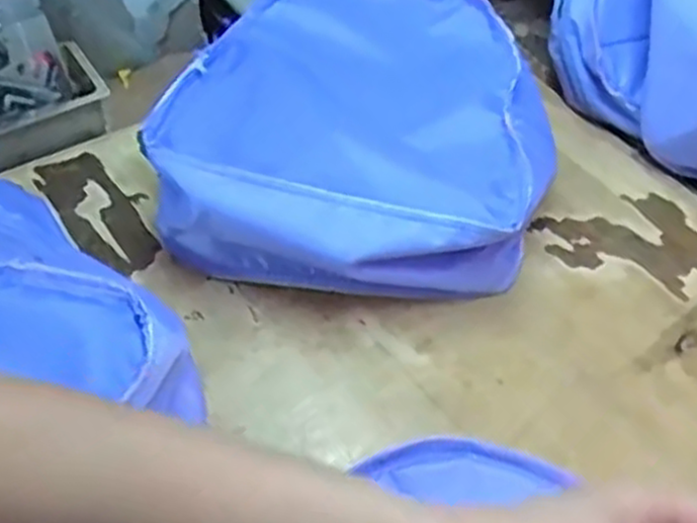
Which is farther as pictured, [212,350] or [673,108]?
[673,108]

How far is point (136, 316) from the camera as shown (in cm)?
43.1

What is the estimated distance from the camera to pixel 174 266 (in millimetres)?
627

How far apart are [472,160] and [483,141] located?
25 millimetres

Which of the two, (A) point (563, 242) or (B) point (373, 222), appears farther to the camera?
(A) point (563, 242)

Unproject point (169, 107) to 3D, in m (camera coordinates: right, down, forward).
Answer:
(-0.136, -0.117, 0.616)

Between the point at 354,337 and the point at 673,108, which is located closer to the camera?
the point at 354,337

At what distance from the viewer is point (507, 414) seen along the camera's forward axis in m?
0.558

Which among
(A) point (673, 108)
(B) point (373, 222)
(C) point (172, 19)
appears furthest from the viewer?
(C) point (172, 19)

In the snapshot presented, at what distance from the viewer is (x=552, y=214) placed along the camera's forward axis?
0.677 meters

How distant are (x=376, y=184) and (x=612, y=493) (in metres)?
0.318

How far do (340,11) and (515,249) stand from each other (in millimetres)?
313

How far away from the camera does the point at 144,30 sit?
0.845 m

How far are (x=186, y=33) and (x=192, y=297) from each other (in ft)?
1.285

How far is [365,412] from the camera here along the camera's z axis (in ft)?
1.804

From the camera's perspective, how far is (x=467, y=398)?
0.566 meters

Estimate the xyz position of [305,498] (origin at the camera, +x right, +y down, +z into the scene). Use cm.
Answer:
(-1.5, 8.3, 28.6)

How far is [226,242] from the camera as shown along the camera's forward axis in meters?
0.587

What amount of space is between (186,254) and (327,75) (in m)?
0.205

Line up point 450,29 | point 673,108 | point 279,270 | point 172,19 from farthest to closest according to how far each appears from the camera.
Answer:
1. point 172,19
2. point 450,29
3. point 673,108
4. point 279,270

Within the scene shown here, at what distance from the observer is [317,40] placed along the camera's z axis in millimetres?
750

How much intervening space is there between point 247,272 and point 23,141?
10.41 inches

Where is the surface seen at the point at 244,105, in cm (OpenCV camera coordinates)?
(-8.0, -12.1, 62.2)
